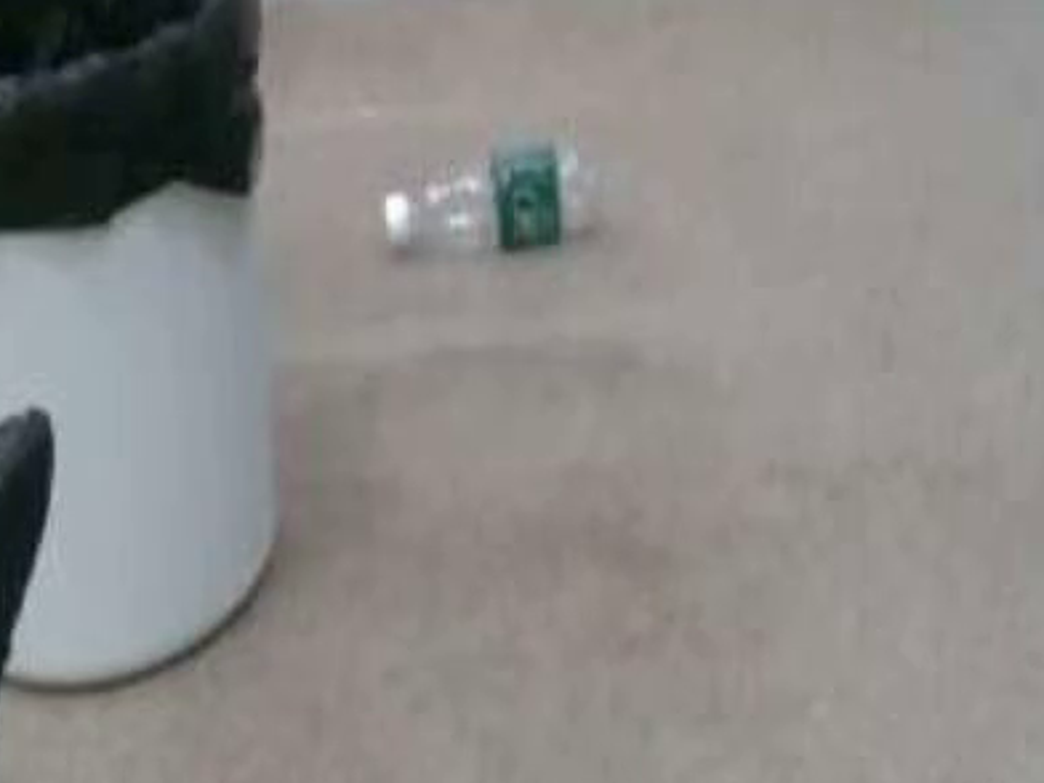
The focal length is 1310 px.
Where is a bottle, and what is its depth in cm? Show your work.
Position in the image: (515, 203)
Edges: (383, 211), (593, 190)
Apparent size = sqrt((593 - 383)**2 + (211 - 190)**2) = 211 px
Physical size ~ 16.9 cm
Depth = focal length * physical size / apparent size = 1310 * 16.9 / 211 = 104.9 cm
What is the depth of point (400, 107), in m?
1.29
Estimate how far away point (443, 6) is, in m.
1.53
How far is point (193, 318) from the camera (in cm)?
63.5
